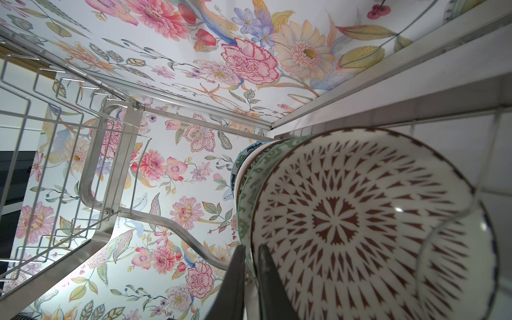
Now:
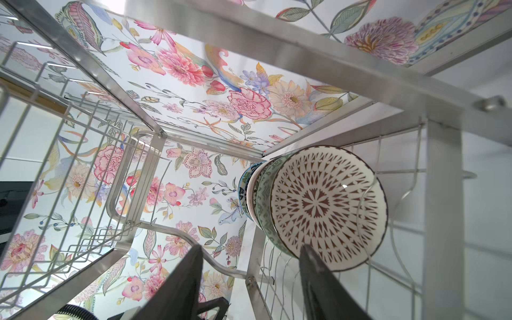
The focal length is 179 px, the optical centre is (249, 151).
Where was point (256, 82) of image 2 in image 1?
[256, 28]
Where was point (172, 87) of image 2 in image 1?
[153, 43]
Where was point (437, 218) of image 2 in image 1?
out of view
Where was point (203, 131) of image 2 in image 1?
[203, 99]
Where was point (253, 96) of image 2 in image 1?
[254, 51]
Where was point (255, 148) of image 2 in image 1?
[263, 119]
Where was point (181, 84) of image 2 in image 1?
[161, 38]
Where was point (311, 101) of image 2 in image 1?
[334, 54]
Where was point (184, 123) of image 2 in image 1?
[181, 91]
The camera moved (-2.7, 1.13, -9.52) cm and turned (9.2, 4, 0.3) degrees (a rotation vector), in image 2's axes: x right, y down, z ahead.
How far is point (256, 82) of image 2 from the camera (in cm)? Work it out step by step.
In image 1: (256, 28)
Lens distortion: small, but non-square pixels can throw off triangulation
Depth ≈ 39.7 cm
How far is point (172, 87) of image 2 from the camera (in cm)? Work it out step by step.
In image 1: (153, 43)
Lens distortion: small, but non-square pixels can throw off triangulation
Depth ≈ 51.9 cm
